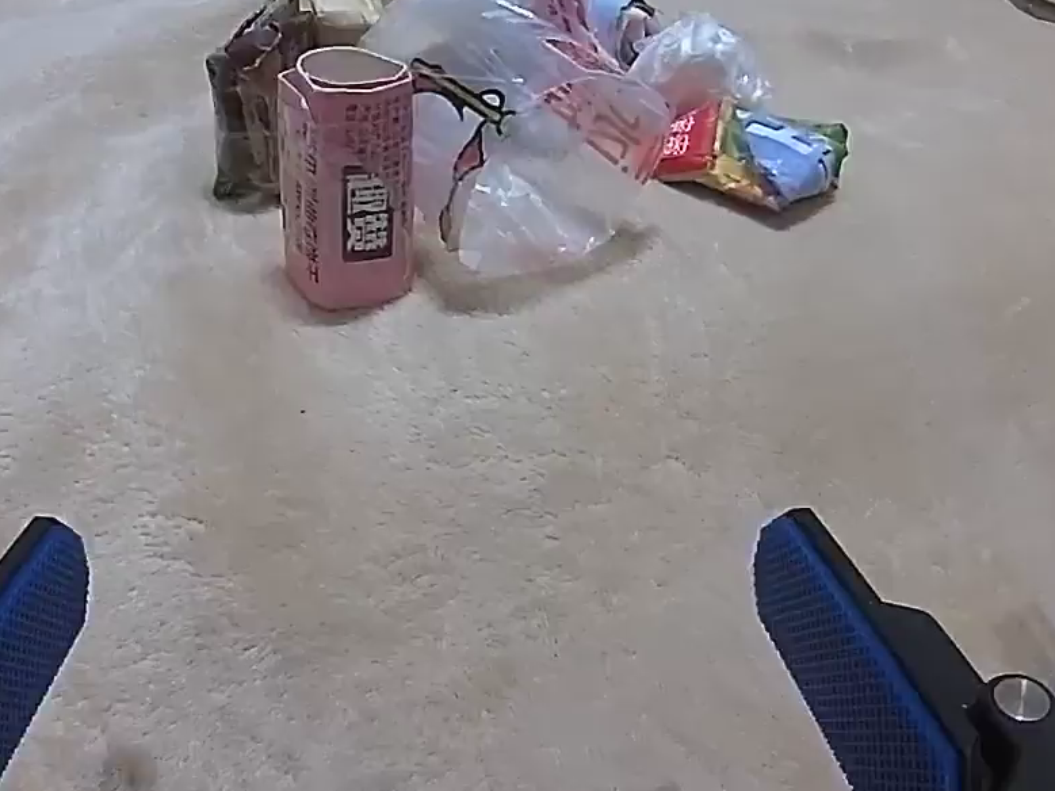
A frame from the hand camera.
> What does the pink carton measure lengthwise, in cm?
Roughly 6.9 centimetres.
> Please work out how wide the pink carton is. Answer in cm.
That'd be about 3.4 centimetres.
> How far does the pink carton lie from the point of view of this shot, in cm?
Estimated at 19.0 centimetres.
